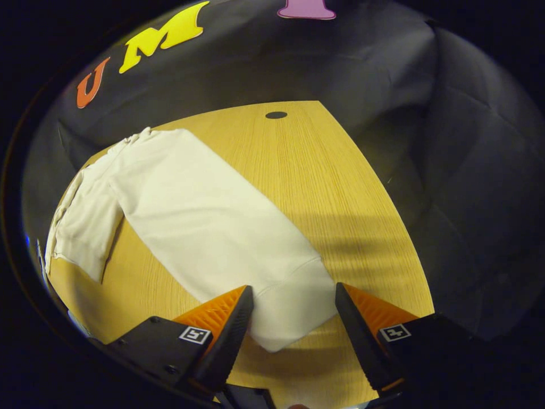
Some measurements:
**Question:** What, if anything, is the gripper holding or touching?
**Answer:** It appears to be at the end of the white fabric, though a firm grasp is not clear.

**Question:** Give me the depth of the point at [233, 92]. Use cm.
**Answer:** 45.2 cm

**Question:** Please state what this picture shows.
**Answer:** The picture shows a two-fingered gripper positioned at a piece of white fabric that lies on a light wooden surface.

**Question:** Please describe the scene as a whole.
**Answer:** A white cloth item, which appears to be a garment, is spread across a light wood-grain table with a dark round spot near its far edge. Two gripper fingers with orange parts and printed square markers extend from the bottom of the view. Dark material surrounds the table, and colourful letters are visible along the top.

**Question:** What is the depth value of the wooden table at [328, 193]? Use cm.
**Answer:** 21.0 cm

